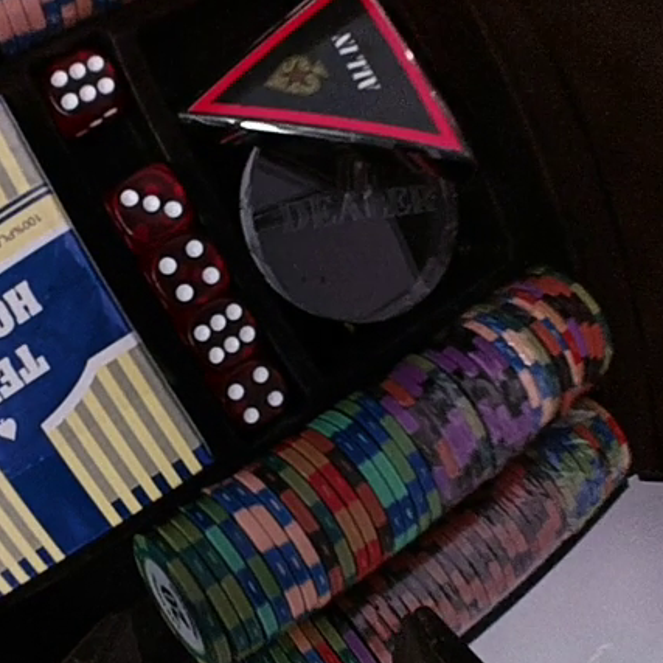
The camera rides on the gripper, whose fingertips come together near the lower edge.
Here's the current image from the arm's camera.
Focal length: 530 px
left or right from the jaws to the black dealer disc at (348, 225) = right
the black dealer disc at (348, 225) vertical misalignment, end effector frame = 6.4 cm up
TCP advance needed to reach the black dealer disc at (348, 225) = 7.0 cm
